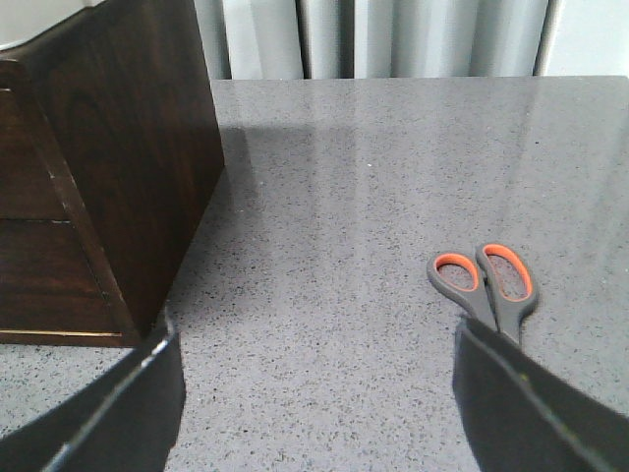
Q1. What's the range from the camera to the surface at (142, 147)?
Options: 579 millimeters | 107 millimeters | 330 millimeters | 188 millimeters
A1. 330 millimeters

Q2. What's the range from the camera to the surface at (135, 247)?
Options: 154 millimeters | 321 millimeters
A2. 321 millimeters

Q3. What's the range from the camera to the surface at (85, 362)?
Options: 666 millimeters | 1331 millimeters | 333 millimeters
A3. 333 millimeters

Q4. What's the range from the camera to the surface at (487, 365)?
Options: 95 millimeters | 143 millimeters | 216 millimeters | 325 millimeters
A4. 95 millimeters

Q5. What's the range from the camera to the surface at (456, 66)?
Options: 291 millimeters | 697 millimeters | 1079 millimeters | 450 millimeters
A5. 697 millimeters

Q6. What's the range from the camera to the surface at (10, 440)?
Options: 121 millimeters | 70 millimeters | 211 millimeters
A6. 70 millimeters

